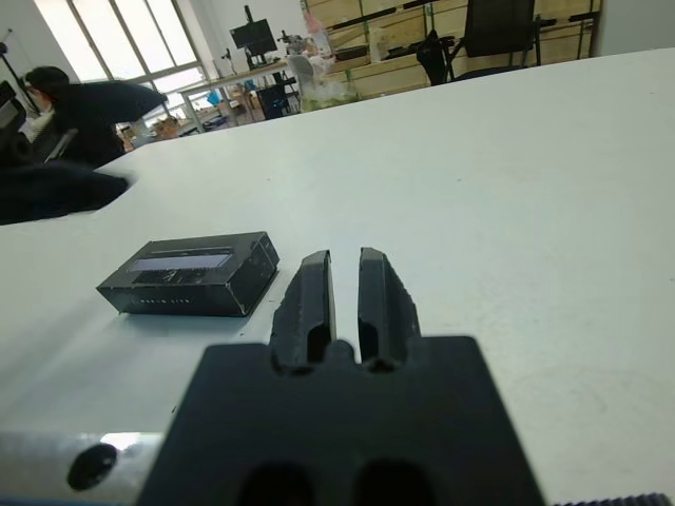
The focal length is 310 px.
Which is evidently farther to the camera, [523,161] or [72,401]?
[523,161]

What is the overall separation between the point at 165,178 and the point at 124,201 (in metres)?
0.081

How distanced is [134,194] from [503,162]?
20.72 inches

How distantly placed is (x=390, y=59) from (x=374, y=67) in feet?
0.425

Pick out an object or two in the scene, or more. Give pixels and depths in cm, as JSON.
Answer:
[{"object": "lid", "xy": [189, 269], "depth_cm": 19.9}]

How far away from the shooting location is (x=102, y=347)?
20.0cm

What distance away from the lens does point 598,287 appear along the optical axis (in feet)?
0.489

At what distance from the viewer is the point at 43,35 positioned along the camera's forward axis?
8.904 feet

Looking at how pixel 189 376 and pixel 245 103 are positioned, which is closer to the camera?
pixel 189 376

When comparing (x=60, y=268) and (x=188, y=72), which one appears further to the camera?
(x=188, y=72)

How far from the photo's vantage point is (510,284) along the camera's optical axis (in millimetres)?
164

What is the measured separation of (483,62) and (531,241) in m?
2.497

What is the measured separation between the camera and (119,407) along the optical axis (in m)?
0.155

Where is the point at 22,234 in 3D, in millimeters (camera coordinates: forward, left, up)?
(469, 503, 56)

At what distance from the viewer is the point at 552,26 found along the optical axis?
199.3 centimetres

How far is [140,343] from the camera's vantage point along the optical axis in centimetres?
19.4

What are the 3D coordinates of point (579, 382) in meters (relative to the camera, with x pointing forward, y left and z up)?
(0.116, -0.086, -0.042)

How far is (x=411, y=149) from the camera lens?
362 millimetres
